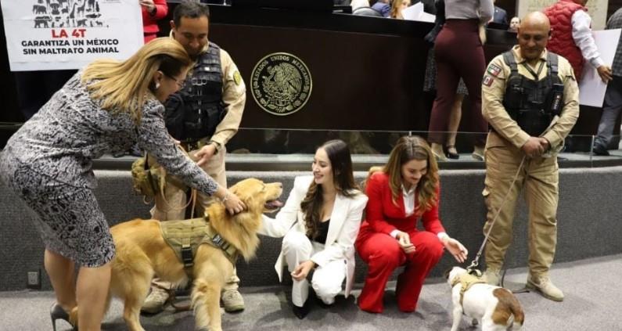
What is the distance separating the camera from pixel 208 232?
8.84 feet

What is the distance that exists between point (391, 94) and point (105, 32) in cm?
267

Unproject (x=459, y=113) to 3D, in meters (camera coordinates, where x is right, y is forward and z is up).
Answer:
(1.29, 4.31, 0.45)

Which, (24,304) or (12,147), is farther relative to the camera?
(24,304)

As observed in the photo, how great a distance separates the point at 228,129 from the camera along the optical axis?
2.96 m

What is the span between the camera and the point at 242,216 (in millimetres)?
2678

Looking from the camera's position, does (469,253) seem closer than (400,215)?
No

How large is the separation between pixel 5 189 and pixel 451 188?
3.09 meters

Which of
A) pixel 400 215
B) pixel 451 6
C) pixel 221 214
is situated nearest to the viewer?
pixel 221 214

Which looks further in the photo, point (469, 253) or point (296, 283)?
point (469, 253)

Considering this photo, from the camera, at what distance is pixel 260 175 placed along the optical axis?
11.4 ft

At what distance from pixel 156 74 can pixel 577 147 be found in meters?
3.66

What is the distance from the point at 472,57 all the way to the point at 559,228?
5.34ft

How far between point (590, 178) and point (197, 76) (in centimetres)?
338

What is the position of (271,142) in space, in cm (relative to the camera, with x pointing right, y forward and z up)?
(-29, 362, 17)

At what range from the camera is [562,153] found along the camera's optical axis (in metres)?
4.22

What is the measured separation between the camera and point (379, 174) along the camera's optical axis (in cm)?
322

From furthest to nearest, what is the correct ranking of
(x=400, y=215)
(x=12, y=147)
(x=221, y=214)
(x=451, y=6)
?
1. (x=451, y=6)
2. (x=400, y=215)
3. (x=221, y=214)
4. (x=12, y=147)

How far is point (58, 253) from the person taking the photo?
240cm

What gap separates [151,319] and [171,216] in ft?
2.09

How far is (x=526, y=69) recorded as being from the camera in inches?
132

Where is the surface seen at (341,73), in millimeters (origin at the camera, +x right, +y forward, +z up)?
(284, 4633, 851)

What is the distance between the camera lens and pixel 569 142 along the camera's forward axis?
421 centimetres
